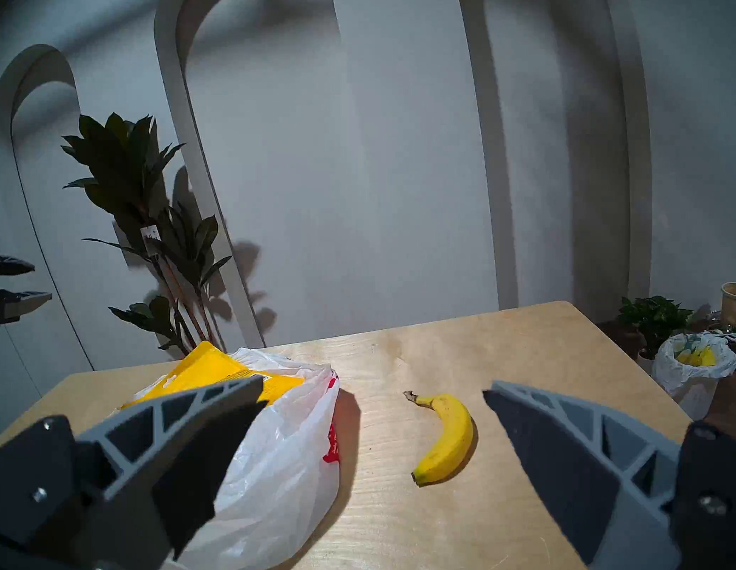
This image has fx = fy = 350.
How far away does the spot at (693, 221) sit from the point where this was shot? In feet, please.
Its depth is about 4.7 feet.
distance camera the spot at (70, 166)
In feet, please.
It's 5.4 feet away.
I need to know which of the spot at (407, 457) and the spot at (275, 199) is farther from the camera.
The spot at (275, 199) is farther.
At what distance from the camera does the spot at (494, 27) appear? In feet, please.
The camera is 4.7 feet from the spot at (494, 27).
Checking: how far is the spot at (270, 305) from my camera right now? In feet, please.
The camera is 6.2 feet from the spot at (270, 305).
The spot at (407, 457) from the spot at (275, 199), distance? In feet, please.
That's roughly 5.1 feet.
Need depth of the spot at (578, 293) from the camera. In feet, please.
Depth: 5.9 feet.
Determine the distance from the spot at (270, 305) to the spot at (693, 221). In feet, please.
Roughly 7.3 feet.
